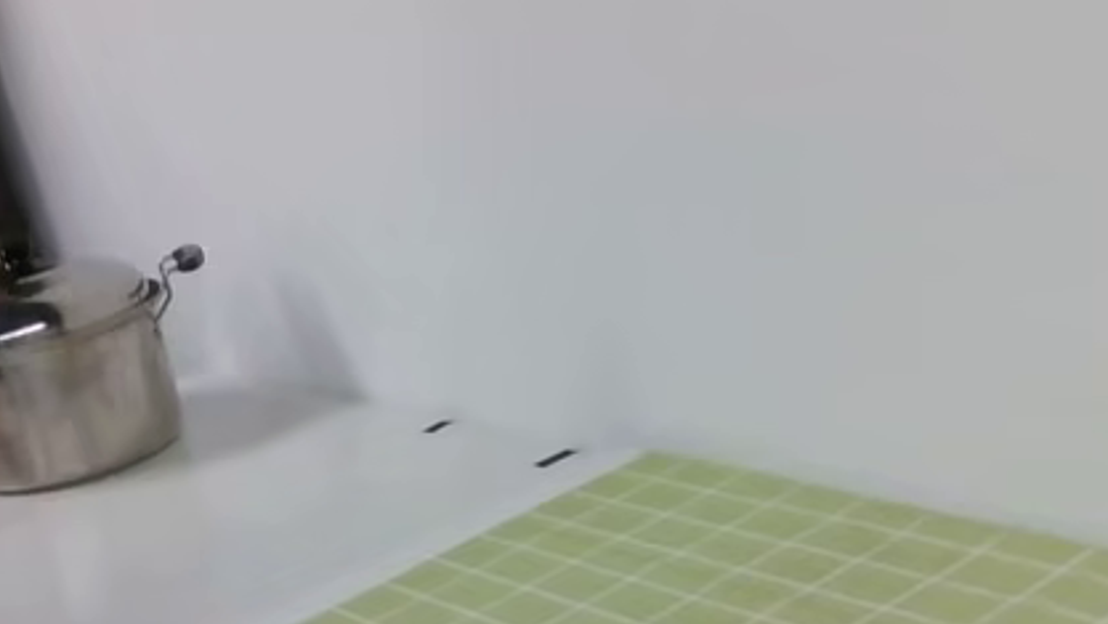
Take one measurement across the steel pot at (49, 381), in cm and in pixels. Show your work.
True size ≈ 18.1 cm
Opposite edges: (36, 278), (98, 472)
Size in pixels = √((98 - 36)² + (472 - 278)²) = 204 px
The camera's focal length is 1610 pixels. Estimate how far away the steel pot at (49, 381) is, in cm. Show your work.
Depth = focal length · true size / size in pixels = 1610 · 18.1 / 204 = 142.8 cm
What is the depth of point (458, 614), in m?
0.908
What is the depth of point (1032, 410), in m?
0.856
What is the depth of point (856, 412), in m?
0.955
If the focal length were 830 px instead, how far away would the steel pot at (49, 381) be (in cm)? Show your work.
Depth = focal length · true size / size in pixels = 830 · 18.1 / 204 = 73.6 cm
